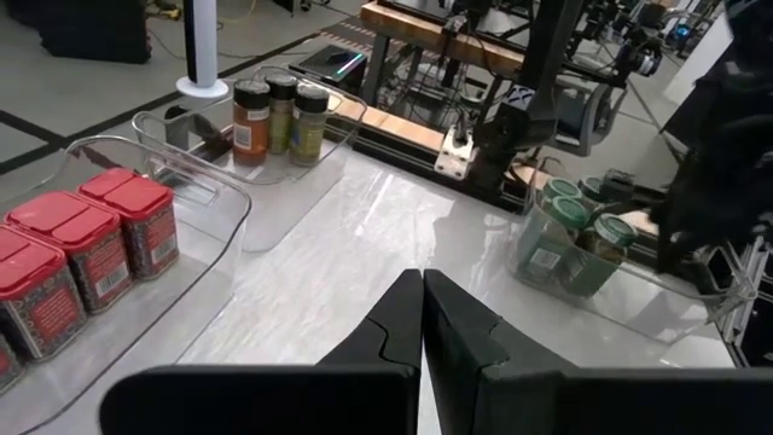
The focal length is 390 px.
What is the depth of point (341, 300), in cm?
41.0
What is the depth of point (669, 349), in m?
0.473
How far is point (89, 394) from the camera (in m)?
0.288
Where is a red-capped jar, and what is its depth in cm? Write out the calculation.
Position in the image: (118, 189)
Endpoints: (110, 170), (173, 262)
Size in pixels = sqrt((173 - 110)^2 + (262 - 170)^2) = 112 px
Actual size ≈ 10.0 cm
Depth = focal length * actual size / size in pixels = 390 * 10.0 / 112 = 34.8 cm
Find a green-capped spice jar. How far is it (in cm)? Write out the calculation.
Position in the image: (605, 241)
Endpoints: (568, 293), (622, 220)
Size in pixels = sqrt((622 - 568)^2 + (293 - 220)^2) = 91 px
Actual size ≈ 10.6 cm
Depth = focal length * actual size / size in pixels = 390 * 10.6 / 91 = 45.4 cm
